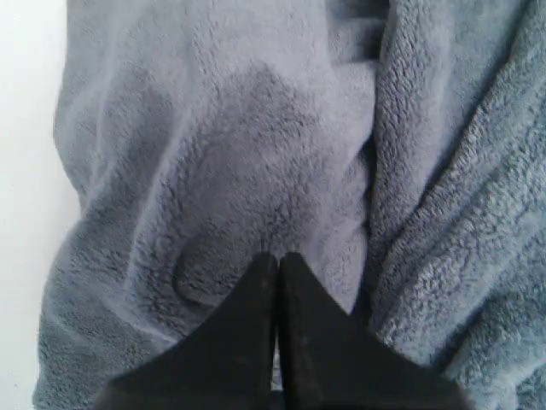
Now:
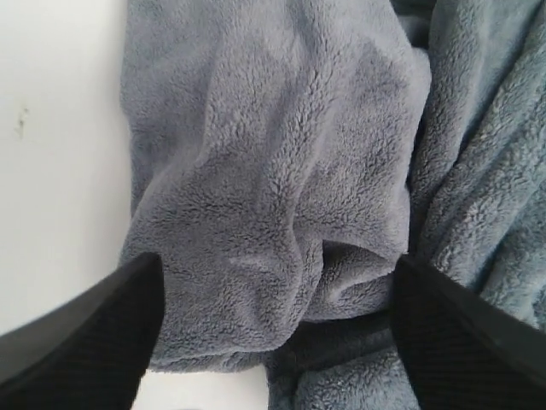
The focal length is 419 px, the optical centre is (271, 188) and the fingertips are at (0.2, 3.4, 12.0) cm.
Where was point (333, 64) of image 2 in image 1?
[209, 102]
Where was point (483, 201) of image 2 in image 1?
[441, 262]
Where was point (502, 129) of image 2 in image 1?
[479, 164]
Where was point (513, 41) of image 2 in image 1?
[496, 42]
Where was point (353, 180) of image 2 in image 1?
[248, 242]
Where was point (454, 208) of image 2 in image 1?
[407, 268]
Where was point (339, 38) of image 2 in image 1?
[221, 67]
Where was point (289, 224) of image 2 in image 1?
[164, 296]
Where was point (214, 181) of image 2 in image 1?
[93, 240]
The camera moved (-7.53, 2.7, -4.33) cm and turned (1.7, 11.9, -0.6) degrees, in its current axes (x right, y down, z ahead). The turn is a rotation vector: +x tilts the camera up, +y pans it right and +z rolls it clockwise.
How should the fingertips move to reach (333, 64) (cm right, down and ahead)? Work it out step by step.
Match in image 1: (209, 102)
Lens distortion: small
Without the rotation = (209, 102) rotated by (-1.7, -11.9, 0.6) degrees = (117, 109)
Shift in x = 117 − 333 = -216 px
Pixels from centre = 117 − 271 = -154 px
Depth = (focal length × move right − pixels from centre × move ahead) / shift = (419 × (-7.53) − (-154) × (-4.33)) / (-216) = (-3155.07 − 666.82) / (-216) = -3821.89 / (-216) = 17.7 cm
Right of the camera = (x − centre x) × depth / focal length = (333 − 271) × 17.7 / 419 = 2.6 cm
Down from the camera = (y − centre y) × depth / focal length = (64 − 188) × 17.7 / 419 = -5.2 cm
From the fingertips = (right, down, depth) − fingertips = (2.6, -5.2, 17.7) − (0.2, 3.4, 12.0) = (2.4, -8.6, 5.7) cm
Would closing now pinch that exact spot? no
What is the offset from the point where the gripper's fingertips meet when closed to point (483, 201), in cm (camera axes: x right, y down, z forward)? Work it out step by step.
Match in image 1: (441, 262)
Lens distortion: small
Without the rotation = (441, 262) rotated by (-1.7, -11.9, 0.6) degrees = (346, 271)
Shift in x = 346 − 483 = -137 px
Pixels from centre = 346 − 271 = 75 px
Depth = (focal length × move right − pixels from centre × move ahead) / shift = (419 × (-7.53) − 75 × (-4.33)) / (-137) = (-3155.07 − (-324.75)) / (-137) = -2830.32 / (-137) = 20.7 cm
Right of the camera ≈ 10.3 cm
Down from the camera ≈ 0.6 cm
From the fingertips = (right, down, depth) − fingertips = (10.3, 0.6, 20.7) − (0.2, 3.4, 12.0) = (10.1, -2.8, 8.7) cm
Would closing now pinch that exact spot? no
